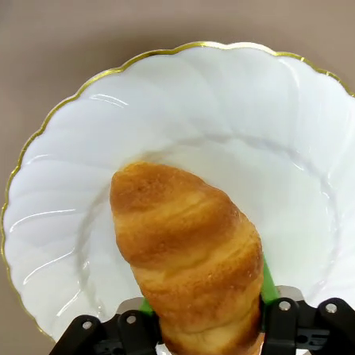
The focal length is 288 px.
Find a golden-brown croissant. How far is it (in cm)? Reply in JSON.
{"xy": [191, 271], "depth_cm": 10.3}
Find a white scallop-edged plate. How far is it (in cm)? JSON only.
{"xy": [315, 159], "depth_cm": 12.3}
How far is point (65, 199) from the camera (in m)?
0.120
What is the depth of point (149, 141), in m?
0.113
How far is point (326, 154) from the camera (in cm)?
12.1
